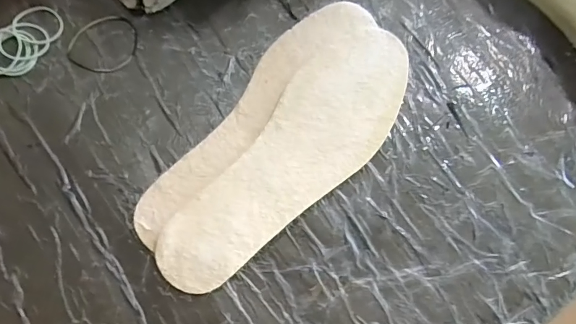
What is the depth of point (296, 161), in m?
0.345
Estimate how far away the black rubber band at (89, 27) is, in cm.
38.4
